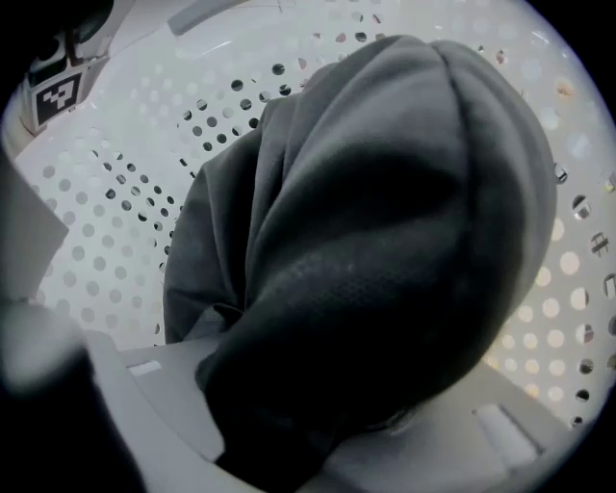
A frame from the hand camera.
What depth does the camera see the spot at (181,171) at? 71.5cm
